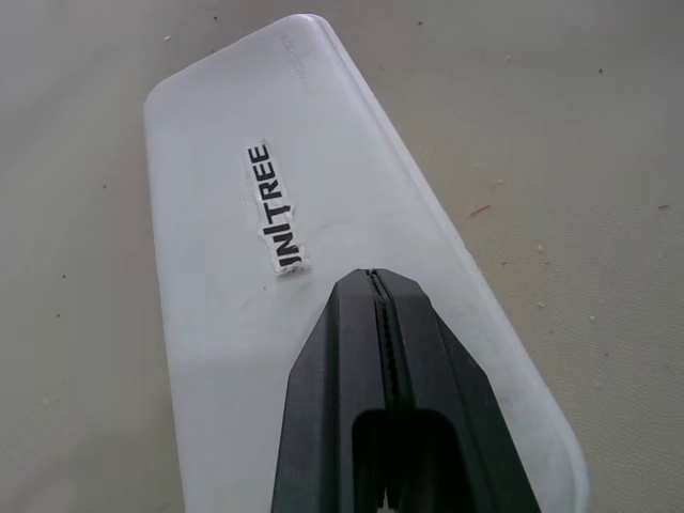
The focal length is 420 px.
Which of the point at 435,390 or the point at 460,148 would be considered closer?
the point at 435,390

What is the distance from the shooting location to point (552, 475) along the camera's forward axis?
0.252ft

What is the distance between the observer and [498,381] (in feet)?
0.28

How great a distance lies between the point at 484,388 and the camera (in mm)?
65

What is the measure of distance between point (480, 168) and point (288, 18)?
9.2cm

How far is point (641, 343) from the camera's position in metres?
0.10

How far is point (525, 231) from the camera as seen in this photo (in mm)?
118

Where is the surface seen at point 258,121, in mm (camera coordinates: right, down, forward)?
(-26, -43, 130)

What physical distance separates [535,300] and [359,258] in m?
0.05

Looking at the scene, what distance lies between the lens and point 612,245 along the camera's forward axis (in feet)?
0.37

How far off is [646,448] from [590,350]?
0.076 feet

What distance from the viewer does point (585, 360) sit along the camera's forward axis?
10.2cm

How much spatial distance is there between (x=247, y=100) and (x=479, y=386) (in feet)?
0.37

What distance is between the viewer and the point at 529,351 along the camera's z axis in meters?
0.11

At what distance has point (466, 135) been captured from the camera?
130mm

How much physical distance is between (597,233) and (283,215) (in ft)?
0.28

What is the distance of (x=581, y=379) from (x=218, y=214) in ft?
0.34

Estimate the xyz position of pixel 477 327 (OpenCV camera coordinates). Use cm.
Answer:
(2.9, 1.5, 9.0)

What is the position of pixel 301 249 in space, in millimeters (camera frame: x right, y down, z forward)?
(-10, -3, 107)

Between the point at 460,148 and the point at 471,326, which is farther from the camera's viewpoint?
the point at 460,148

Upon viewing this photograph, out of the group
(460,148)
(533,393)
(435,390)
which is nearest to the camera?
(435,390)

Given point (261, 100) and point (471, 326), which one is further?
point (261, 100)

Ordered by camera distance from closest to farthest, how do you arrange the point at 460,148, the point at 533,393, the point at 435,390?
the point at 435,390 < the point at 533,393 < the point at 460,148
